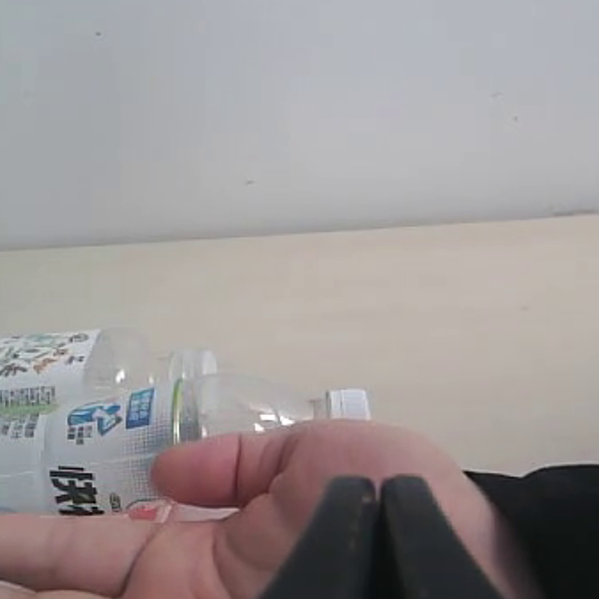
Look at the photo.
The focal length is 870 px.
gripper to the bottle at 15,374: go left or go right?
Left.

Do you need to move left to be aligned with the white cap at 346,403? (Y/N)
Y.

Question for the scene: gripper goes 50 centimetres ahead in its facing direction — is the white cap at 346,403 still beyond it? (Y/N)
N.

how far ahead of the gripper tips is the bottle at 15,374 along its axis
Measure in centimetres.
About 29.3 centimetres.

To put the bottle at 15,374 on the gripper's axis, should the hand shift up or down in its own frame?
Down.

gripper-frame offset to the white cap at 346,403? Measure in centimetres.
Left by 1.1 centimetres, then down by 11.3 centimetres, then forward by 26.0 centimetres.

